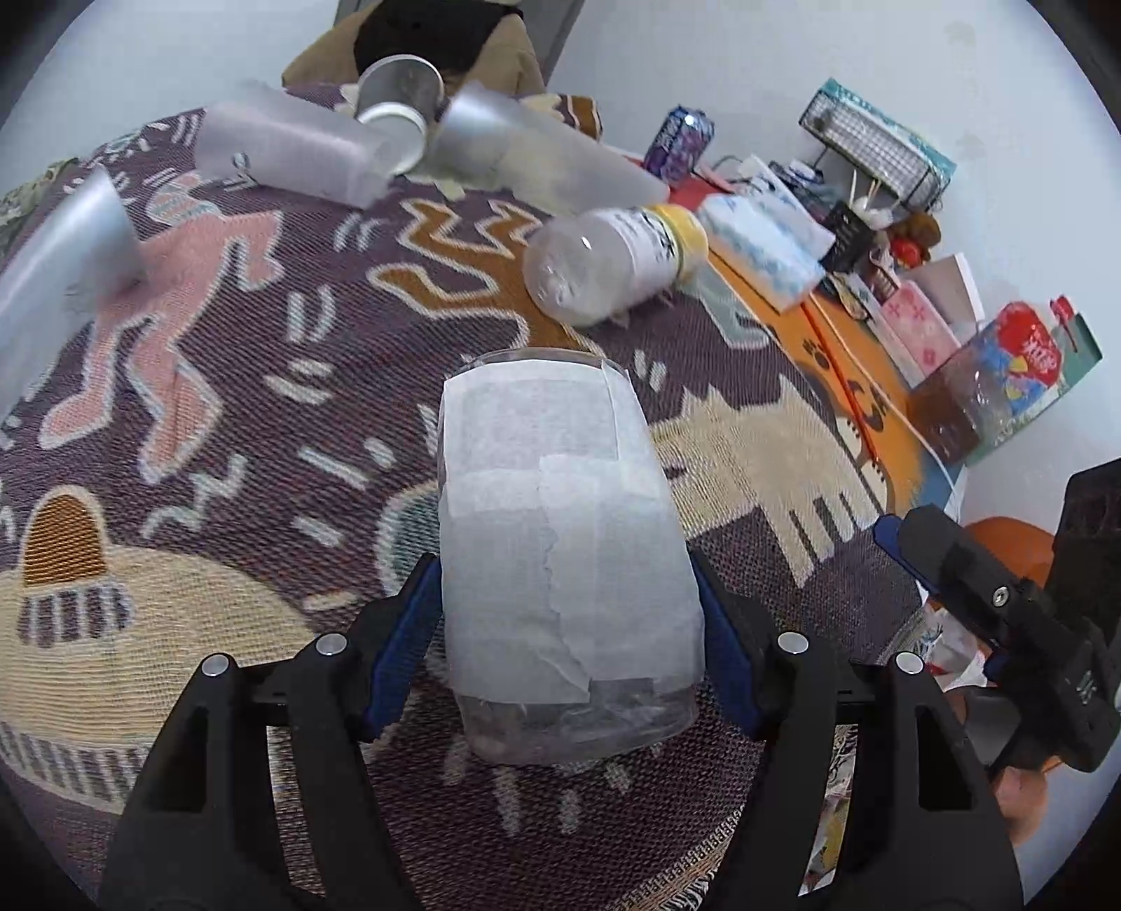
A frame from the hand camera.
Determine the physical width of the cup at (560,547). (Unit: centimeters)
Answer:
A gripper closing on the cup at (560,547) needs an opening of about 5.8 cm.
From this vantage point, how far off is the cup at (560,547)? (Unit: centimeters)
Answer:
The distance from the camera to the cup at (560,547) is 8.9 cm.
